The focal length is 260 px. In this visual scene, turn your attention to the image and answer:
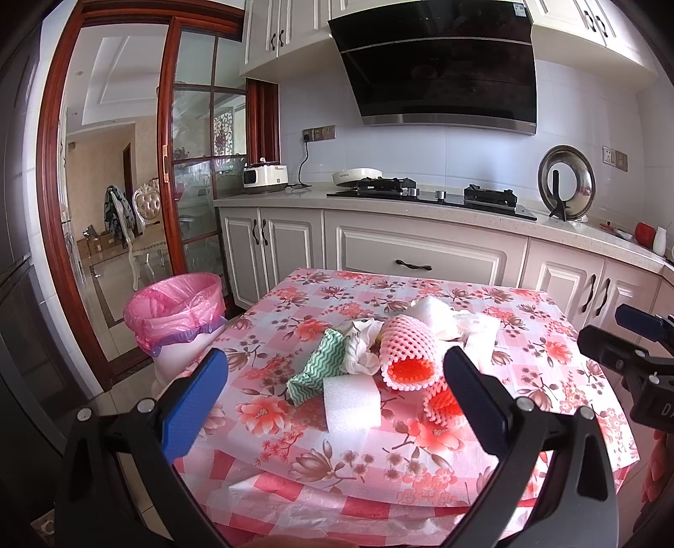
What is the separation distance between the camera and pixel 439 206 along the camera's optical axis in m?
0.712

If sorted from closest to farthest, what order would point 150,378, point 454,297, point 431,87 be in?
1. point 454,297
2. point 431,87
3. point 150,378

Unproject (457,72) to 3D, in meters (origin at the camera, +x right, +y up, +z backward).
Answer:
(0.511, 0.864, -0.750)

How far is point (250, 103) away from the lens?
1.444m

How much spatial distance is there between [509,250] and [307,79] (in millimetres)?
1574

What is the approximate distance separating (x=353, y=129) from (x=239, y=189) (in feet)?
2.857

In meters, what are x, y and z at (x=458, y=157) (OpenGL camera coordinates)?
(0.603, 0.595, -1.090)

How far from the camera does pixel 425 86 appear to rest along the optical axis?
87.9cm

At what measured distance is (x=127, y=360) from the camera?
1141 mm

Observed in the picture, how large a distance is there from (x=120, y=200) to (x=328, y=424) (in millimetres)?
2725

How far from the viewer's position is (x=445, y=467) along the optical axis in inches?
8.78

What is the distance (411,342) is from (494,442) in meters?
0.234

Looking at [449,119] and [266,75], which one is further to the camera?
[266,75]

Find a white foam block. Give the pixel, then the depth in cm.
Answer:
[352, 401], 28.6 cm

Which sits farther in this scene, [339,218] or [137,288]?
[137,288]

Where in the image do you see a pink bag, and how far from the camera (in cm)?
(177, 312), 42.3 cm

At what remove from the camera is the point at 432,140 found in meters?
1.124

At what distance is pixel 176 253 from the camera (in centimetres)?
129.4

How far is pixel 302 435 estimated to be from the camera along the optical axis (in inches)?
11.21
